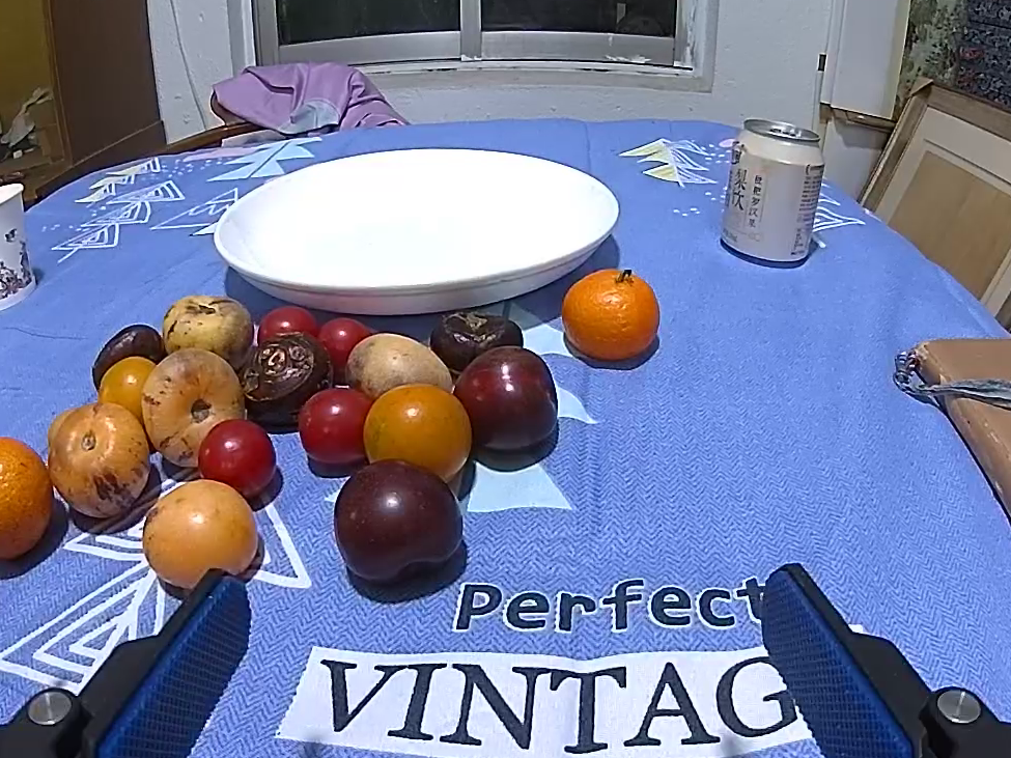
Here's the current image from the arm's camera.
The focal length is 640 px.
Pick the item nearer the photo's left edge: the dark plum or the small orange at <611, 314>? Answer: the dark plum
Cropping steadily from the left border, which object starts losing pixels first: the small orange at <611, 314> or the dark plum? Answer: the dark plum
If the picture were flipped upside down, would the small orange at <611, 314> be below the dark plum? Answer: yes
